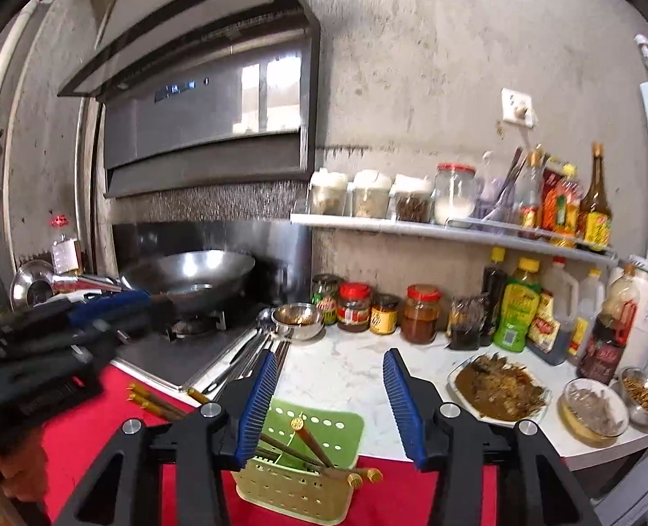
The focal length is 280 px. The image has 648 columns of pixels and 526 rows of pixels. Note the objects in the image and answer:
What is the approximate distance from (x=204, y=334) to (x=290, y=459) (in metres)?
0.482

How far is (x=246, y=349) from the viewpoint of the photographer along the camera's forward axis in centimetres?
58.9

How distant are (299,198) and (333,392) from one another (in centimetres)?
48.4

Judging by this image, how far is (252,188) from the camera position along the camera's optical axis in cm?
74.8

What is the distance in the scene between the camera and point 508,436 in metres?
0.061

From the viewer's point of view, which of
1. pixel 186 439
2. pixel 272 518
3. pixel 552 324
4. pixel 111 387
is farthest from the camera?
pixel 552 324

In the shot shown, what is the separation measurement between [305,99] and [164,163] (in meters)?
0.518

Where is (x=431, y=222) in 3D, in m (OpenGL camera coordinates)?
(0.228, 0.090, -0.557)

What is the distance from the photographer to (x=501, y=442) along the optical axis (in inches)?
2.36

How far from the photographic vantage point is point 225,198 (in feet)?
2.556

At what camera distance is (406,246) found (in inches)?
26.50

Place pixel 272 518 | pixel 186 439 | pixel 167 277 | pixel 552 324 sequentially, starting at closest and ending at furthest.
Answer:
pixel 186 439 < pixel 272 518 < pixel 552 324 < pixel 167 277

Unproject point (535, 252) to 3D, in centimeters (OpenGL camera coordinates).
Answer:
(52.1, 3.9, -54.0)

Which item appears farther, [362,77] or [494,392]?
[362,77]

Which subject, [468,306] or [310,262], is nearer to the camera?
[468,306]

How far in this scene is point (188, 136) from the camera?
700 mm

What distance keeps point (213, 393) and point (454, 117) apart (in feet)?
2.628

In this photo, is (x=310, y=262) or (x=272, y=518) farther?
(x=310, y=262)

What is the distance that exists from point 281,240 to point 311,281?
5.54 inches

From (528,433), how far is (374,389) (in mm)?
463

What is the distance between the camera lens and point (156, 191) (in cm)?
84.6

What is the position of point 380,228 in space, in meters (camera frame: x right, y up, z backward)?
(0.112, 0.071, -0.547)

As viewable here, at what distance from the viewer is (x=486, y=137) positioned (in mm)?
544
